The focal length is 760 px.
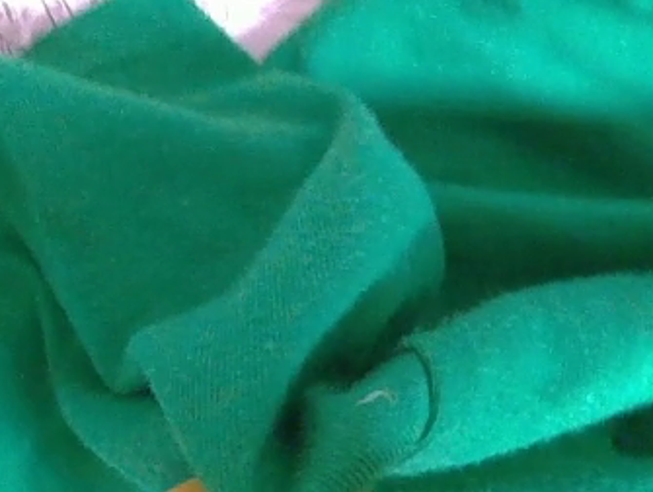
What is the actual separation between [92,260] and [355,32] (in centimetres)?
9.0

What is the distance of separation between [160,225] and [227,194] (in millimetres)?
14

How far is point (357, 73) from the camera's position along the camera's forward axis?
19.1cm

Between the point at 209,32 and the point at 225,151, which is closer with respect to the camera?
the point at 225,151

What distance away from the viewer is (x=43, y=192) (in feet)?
0.48

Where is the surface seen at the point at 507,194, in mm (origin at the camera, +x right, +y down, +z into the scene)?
(44, -13, 190)

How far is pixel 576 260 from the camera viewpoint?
0.599ft

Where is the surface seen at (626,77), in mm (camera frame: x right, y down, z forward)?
(81, -46, 214)

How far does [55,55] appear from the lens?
170 millimetres

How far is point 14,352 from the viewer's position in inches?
5.93

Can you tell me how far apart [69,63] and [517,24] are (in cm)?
11.7

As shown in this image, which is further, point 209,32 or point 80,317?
point 209,32

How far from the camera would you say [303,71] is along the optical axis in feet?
0.61

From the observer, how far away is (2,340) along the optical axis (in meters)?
0.15

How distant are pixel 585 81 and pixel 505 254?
0.06 metres

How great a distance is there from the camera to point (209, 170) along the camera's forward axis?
15.0 cm

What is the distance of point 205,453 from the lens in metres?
0.08

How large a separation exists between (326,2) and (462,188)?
2.29 inches

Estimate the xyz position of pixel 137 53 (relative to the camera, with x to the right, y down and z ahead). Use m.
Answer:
(-0.045, -0.046, 0.176)

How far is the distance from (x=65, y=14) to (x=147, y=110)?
0.142 feet
